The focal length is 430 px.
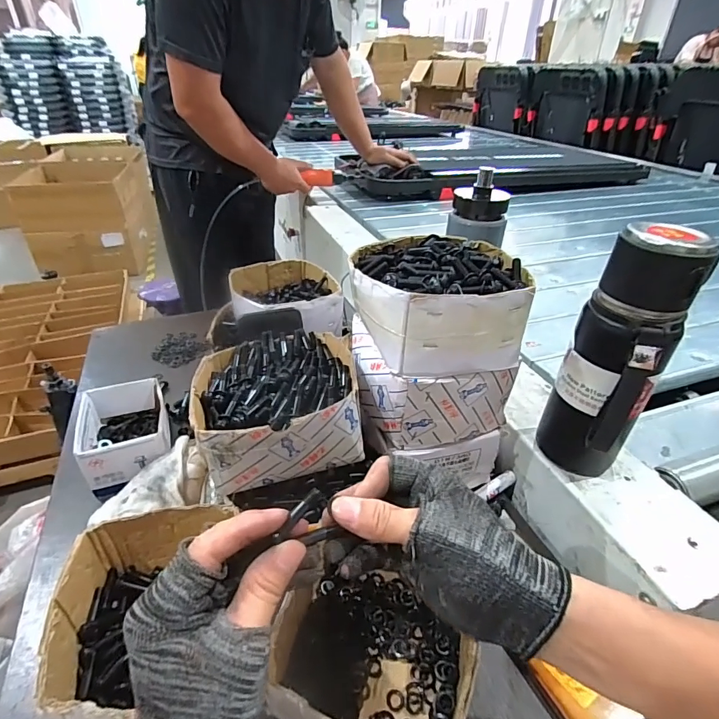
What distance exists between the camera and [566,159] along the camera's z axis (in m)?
1.649

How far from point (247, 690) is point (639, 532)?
0.351 metres

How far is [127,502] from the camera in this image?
0.425 metres

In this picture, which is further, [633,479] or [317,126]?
[317,126]

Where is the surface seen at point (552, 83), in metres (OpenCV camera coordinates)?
(0.980, -1.404, 2.171)

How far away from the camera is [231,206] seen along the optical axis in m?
1.264

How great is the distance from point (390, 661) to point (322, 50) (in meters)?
1.347

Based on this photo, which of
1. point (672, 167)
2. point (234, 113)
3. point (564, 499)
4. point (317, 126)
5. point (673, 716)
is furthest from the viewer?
point (317, 126)

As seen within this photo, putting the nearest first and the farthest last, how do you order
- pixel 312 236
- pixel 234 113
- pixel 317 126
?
pixel 234 113
pixel 312 236
pixel 317 126

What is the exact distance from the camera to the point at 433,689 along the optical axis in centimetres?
33.0

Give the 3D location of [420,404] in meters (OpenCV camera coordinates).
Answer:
(0.056, 0.042, 0.392)

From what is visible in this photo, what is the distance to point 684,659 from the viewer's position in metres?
0.222

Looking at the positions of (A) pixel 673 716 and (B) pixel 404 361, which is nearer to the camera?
(A) pixel 673 716

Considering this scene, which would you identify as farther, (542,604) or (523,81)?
(523,81)

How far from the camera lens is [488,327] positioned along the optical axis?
1.197ft

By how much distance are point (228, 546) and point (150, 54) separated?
1239 mm

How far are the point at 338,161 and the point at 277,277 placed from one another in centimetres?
102.5

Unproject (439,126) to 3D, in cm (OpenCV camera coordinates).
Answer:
(46.5, -135.5, 247.6)

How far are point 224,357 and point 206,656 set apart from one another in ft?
0.975

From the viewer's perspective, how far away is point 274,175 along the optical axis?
1169 millimetres

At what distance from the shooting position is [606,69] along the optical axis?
6.363ft

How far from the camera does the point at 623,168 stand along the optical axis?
1.575m

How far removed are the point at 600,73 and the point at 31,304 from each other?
268.9 centimetres
